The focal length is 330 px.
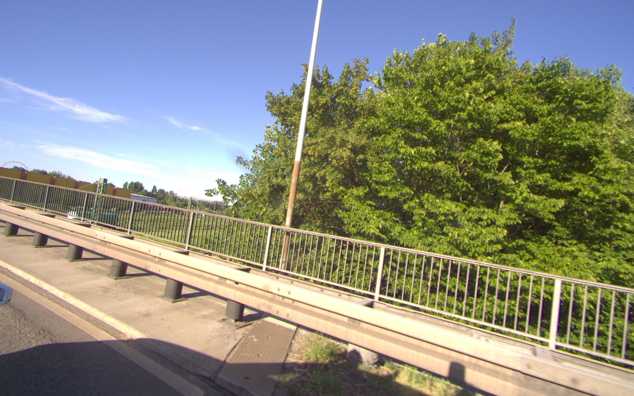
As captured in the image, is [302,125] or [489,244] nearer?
[489,244]

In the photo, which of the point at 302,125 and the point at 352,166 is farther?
the point at 352,166

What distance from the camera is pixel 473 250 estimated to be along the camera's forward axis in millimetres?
6481

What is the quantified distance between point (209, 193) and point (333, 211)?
568 cm

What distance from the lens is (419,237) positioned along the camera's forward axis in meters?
7.81

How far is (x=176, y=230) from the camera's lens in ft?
27.7

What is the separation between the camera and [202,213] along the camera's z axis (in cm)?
796

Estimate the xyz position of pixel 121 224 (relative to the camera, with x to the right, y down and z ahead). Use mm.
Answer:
(-5701, 497, 9448)

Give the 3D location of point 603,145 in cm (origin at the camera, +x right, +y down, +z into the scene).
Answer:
(616, -127, 705)

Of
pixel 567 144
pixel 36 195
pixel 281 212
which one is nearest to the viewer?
pixel 567 144

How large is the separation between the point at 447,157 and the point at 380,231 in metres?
3.39

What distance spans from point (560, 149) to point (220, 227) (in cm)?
887

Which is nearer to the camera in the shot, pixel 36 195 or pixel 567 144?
pixel 567 144

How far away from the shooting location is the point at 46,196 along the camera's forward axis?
11.7 meters

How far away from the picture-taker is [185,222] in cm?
828

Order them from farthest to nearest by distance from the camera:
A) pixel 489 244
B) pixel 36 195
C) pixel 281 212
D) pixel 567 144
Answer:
pixel 36 195
pixel 281 212
pixel 567 144
pixel 489 244

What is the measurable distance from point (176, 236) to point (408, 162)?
237 inches

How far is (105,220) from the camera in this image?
32.8 ft

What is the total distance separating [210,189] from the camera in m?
13.1

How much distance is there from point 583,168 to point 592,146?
3.71ft

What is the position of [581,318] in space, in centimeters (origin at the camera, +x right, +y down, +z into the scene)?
(650, 265, 804)

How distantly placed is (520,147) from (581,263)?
120 inches

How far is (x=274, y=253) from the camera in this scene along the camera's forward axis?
6855 millimetres
